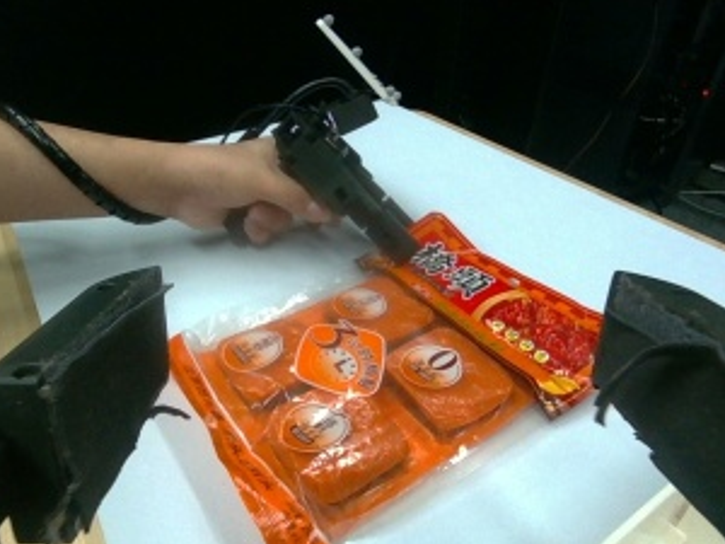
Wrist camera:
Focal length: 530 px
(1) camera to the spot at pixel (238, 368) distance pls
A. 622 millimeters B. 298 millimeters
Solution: B.
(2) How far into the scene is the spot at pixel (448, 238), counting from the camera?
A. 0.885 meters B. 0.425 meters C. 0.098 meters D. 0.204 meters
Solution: B.
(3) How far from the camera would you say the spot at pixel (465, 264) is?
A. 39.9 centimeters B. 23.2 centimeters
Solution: A.
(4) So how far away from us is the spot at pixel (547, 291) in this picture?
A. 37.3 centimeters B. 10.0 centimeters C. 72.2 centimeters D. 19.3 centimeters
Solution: A.
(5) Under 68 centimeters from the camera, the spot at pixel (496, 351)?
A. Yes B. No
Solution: A.
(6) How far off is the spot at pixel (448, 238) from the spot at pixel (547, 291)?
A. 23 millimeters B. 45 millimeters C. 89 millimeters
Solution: C.
